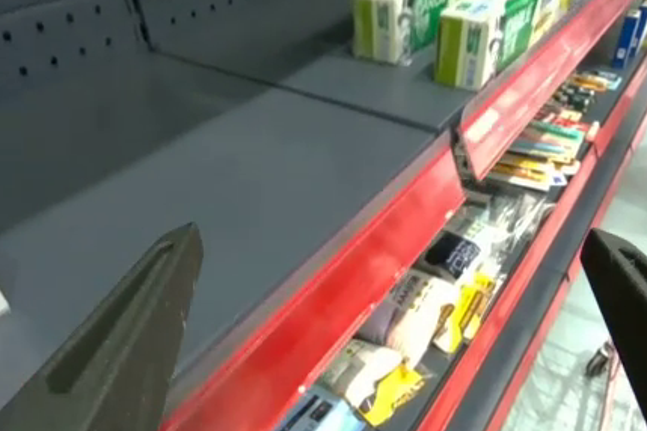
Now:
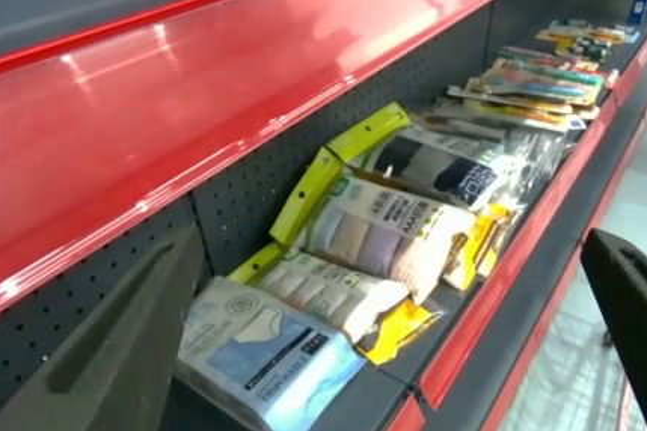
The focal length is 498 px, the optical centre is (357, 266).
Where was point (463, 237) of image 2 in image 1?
[450, 307]
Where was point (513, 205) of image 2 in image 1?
[495, 274]
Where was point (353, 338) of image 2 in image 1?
[354, 404]
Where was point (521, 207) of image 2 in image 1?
[501, 276]
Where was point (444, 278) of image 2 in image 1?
[433, 342]
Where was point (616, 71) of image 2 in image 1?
[597, 123]
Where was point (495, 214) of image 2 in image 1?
[479, 284]
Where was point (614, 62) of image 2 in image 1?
[596, 112]
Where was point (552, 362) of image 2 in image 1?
[538, 392]
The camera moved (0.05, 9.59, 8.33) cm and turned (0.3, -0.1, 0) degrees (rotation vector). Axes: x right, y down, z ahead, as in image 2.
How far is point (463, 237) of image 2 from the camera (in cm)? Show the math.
Same point in image 1: (450, 307)
Lens distortion: small
Corrected for the turn = (450, 307) rotated by (-0.3, 0.1, 0) degrees = (451, 310)
Parallax in y = 310 - 237 = 73 px
Pixels from centre = 310 - 266 = 44 px
Depth = (focal length * move down - pixels from centre * move ahead) / parallax = (498 * 9.59 - 44 * 8.33) / 73 = (4775.82 - 366.52) / 73 = 4409.3 / 73 = 60.4 cm
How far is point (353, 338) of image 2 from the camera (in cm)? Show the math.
Same point in image 1: (354, 404)
Lens distortion: small
Corrected for the turn = (354, 404) rotated by (-0.3, 0.1, 0) degrees = (355, 407)
Parallax in y = 407 - 338 = 69 px
Pixels from centre = 407 - 266 = 141 px
Depth = (focal length * move down - pixels from centre * move ahead) / parallax = (498 * 9.59 - 141 * 8.33) / 69 = (4775.82 - 1174.53) / 69 = 3601.29 / 69 = 52.2 cm
